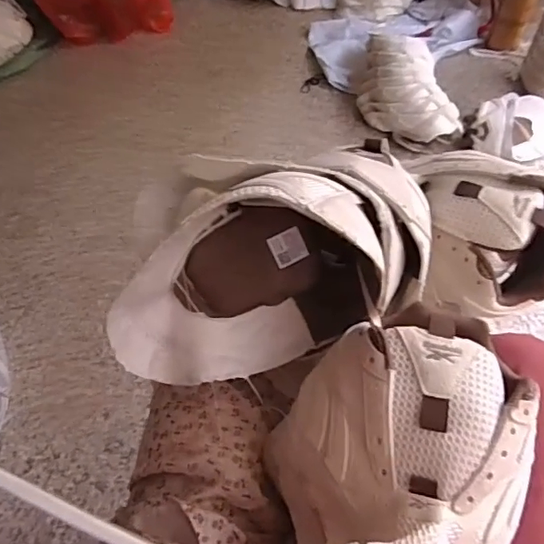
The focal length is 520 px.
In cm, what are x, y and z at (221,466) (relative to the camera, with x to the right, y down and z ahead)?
(-3.8, 14.4, 38.8)

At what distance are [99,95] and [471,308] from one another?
123.0cm

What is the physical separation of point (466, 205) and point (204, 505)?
0.303 metres

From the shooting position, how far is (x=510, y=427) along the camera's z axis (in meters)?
0.314

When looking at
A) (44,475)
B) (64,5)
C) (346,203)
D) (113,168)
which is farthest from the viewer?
(64,5)

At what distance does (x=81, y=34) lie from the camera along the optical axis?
1.518 metres

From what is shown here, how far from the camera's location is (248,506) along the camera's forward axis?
1.253 feet

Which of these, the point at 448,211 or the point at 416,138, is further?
the point at 416,138

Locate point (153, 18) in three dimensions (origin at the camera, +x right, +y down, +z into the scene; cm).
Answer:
(-37.3, -79.6, 161.1)

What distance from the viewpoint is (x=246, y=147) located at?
125.3cm

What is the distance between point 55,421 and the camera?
2.833 feet

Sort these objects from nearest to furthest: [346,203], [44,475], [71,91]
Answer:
[346,203]
[44,475]
[71,91]

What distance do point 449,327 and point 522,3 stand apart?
142.3 centimetres

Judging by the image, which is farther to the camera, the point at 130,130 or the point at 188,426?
the point at 130,130

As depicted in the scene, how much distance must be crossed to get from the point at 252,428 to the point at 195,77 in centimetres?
128.7

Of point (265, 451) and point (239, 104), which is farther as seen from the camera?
point (239, 104)

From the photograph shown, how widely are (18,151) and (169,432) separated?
3.418 ft

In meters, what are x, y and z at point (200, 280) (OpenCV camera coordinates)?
(-0.055, 0.007, 0.397)

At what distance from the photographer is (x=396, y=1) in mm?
1579

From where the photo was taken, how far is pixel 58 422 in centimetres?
86.3

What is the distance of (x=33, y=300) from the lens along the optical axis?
1.001 meters

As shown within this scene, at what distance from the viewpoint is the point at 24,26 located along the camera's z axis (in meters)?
1.509

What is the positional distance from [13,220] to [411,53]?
3.275ft
